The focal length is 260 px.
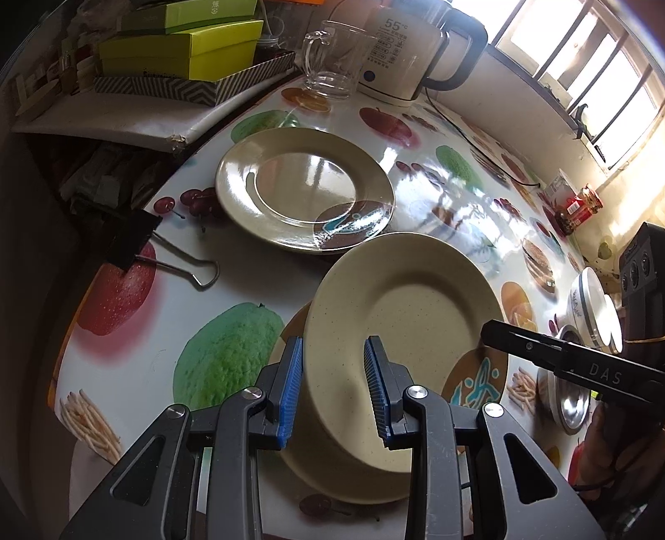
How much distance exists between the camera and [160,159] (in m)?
0.46

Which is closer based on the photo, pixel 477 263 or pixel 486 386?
pixel 486 386

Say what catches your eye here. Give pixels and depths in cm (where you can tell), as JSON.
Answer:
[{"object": "speckled beige plate", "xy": [417, 299], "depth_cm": 15.6}, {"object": "white kettle", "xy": [408, 53]}, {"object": "glass mug", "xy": [329, 61]}, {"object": "fruit-print table", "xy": [136, 375], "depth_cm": 11.2}, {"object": "black binder clip", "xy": [136, 245], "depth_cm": 14.8}]

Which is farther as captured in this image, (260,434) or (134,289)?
(134,289)

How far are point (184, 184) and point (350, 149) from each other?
158 millimetres

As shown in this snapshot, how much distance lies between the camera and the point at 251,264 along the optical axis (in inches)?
6.67

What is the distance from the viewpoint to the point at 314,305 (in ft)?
0.41

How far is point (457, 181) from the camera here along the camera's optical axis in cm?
30.7

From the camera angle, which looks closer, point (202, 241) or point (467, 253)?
point (202, 241)

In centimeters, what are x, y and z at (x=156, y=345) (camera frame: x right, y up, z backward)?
(-10.8, -4.5, -12.5)

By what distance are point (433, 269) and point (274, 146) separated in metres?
0.17

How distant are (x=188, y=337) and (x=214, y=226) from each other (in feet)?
0.27

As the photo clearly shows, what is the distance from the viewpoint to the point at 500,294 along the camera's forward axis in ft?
0.75

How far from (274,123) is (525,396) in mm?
397

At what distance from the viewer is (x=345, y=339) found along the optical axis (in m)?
0.13

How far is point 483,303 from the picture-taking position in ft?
0.53

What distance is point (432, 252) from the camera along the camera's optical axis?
6.39 inches

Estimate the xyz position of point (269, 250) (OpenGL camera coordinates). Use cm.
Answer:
(-4.5, 1.4, -17.8)
